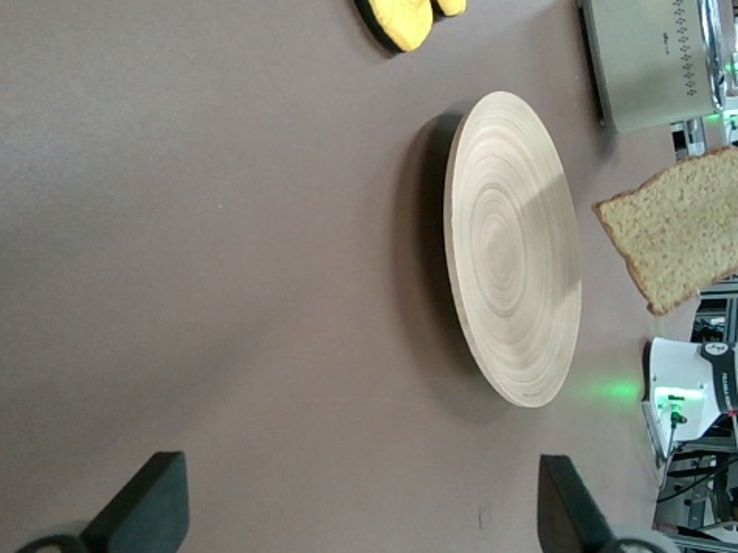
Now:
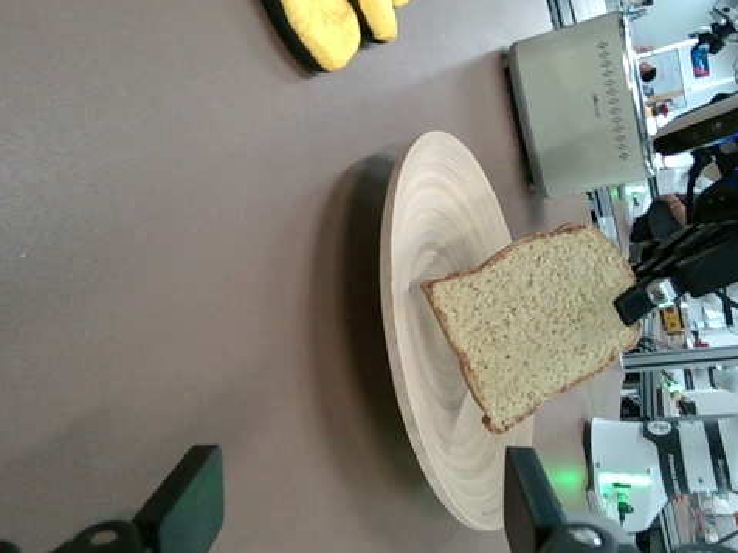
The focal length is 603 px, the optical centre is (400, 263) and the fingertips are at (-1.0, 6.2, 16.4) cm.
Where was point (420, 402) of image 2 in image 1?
[476, 309]
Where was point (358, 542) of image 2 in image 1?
[427, 405]
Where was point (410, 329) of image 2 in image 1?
[470, 253]
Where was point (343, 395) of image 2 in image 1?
[416, 301]
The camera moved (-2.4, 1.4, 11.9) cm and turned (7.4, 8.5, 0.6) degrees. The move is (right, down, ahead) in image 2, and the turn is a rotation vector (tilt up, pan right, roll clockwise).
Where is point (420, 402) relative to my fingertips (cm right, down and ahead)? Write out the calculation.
Same point in image 1: (476, 309)
Lens distortion: small
Corrected for the turn = (476, 309) rotated by (-7.4, -8.5, -0.6) degrees = (387, 388)
Disparity in x = 387 - 420 = -33 px
Pixels from centre = 387 - 400 = -13 px
Depth = (focal length * move right - pixels from centre * move ahead) / disparity = (603 * (-2.4) - (-13) * 11.9) / (-33) = (-1447.2 - (-154.7)) / (-33) = -1292.5 / (-33) = 39.2 cm
Right of the camera = (x - centre x) * depth / focal length = (420 - 400) * 39.2 / 603 = 1.3 cm
Down from the camera = (y - centre y) * depth / focal length = (402 - 263) * 39.2 / 603 = 9.0 cm
From the fingertips = (right, down, depth) - fingertips = (1.3, 9.0, 39.2) - (-1.0, 6.2, 16.4) = (2.3, 2.8, 22.8) cm
Between the fingers? no
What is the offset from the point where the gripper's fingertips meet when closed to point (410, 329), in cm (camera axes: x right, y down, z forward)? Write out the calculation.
Same point in image 1: (470, 253)
Lens distortion: small
Corrected for the turn = (470, 253) rotated by (-7.4, -8.5, -0.6) degrees = (381, 331)
Disparity in x = 381 - 410 = -29 px
Pixels from centre = 381 - 400 = -19 px
Depth = (focal length * move right - pixels from centre * move ahead) / disparity = (603 * (-2.4) - (-19) * 11.9) / (-29) = (-1447.2 - (-226.1)) / (-29) = -1221.1 / (-29) = 42.1 cm
Right of the camera = (x - centre x) * depth / focal length = (410 - 400) * 42.1 / 603 = 0.7 cm
Down from the camera = (y - centre y) * depth / focal length = (329 - 263) * 42.1 / 603 = 4.6 cm
From the fingertips = (right, down, depth) - fingertips = (0.7, 4.6, 42.1) - (-1.0, 6.2, 16.4) = (1.7, -1.6, 25.7) cm
Between the fingers? no
